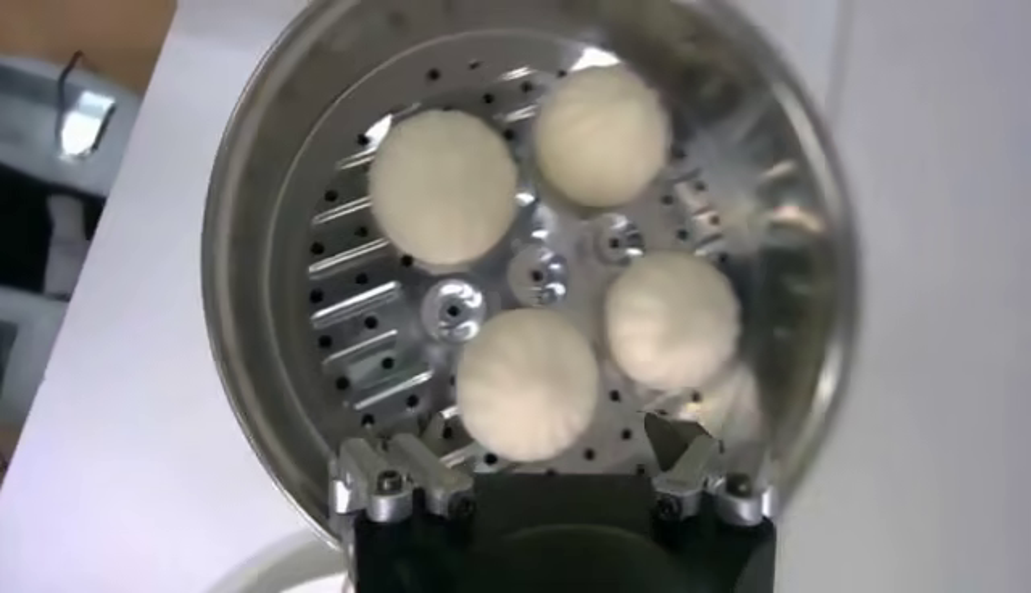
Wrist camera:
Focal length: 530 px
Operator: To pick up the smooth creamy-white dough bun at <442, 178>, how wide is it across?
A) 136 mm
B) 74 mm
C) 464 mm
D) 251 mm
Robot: B
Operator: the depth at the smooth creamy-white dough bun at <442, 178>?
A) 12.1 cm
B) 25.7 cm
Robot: B
